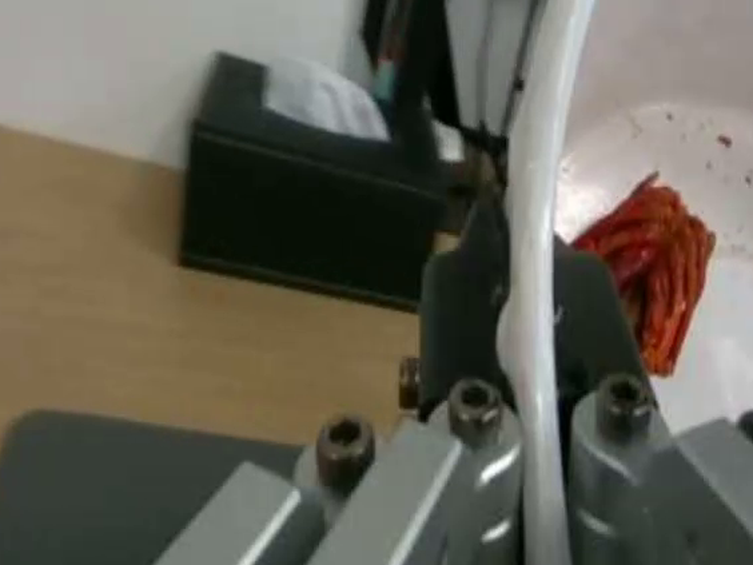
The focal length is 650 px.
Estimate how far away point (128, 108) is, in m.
0.594
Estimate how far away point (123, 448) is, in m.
0.392
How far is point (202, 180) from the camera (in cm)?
49.5
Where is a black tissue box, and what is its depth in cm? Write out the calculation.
Position in the image: (294, 205)
Opposite edges: (189, 156), (443, 206)
Apparent span = √((443 - 189)² + (206 - 156)²) = 259 px
Physical span ≈ 19.7 cm
Distance from the camera = focal length · physical span / apparent span = 650 · 19.7 / 259 = 49.4 cm
